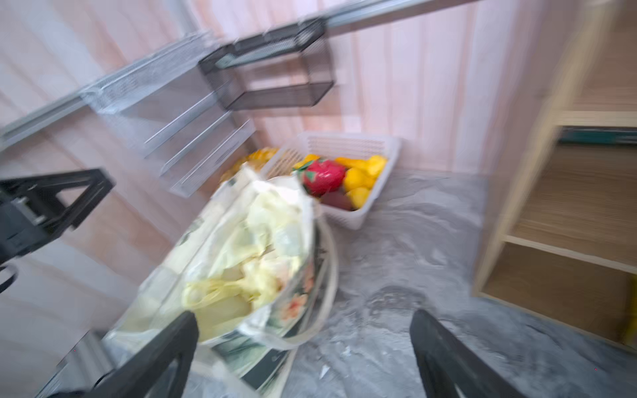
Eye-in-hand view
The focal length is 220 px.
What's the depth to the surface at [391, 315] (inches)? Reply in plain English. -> The distance between the lens and the surface at [391, 315] is 15.7 in.
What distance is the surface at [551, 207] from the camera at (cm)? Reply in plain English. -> Relative to the camera, the surface at [551, 207] sits at a depth of 26.8 cm.
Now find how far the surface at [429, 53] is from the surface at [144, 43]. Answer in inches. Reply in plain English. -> In the real scene, the surface at [144, 43] and the surface at [429, 53] are separated by 28.3 in, point to point.
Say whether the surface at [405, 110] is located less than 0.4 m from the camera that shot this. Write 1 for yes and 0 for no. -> 0
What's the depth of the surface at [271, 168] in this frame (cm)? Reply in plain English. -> The surface at [271, 168] lies at roughly 67.5 cm from the camera.
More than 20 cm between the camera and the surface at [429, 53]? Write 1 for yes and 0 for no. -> 1
